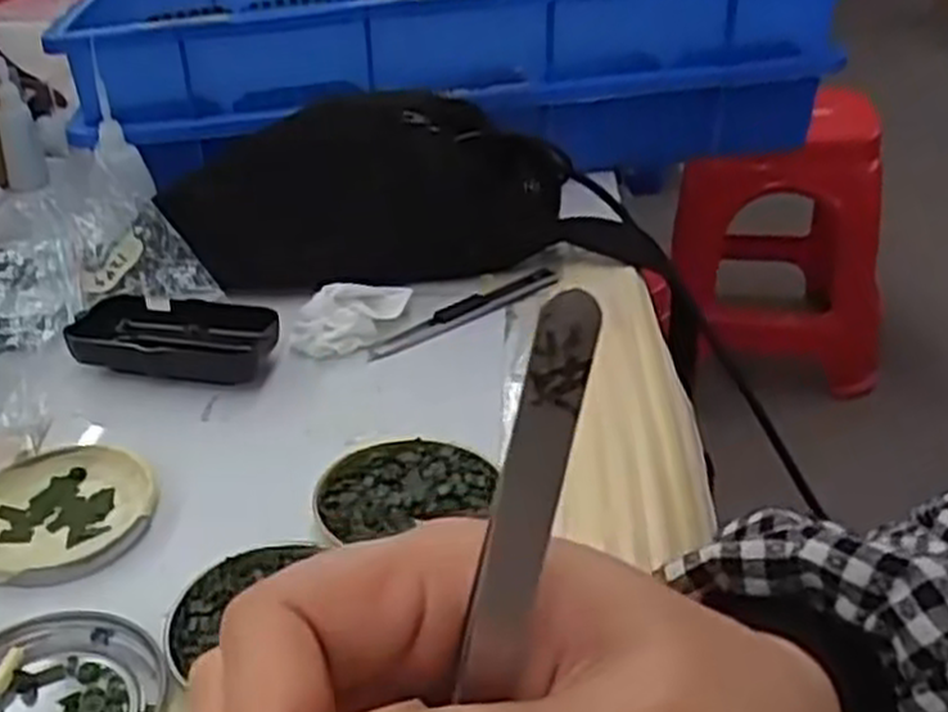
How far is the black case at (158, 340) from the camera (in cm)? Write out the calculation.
Edges: (67, 326), (273, 350)
True size ≈ 11.0 cm
Size in pixels = √((273 - 67)² + (350 - 326)²) = 207 px
Focal length ≈ 960 px
Distance from the camera = focal length · true size / size in pixels = 960 · 11.0 / 207 = 51.0 cm
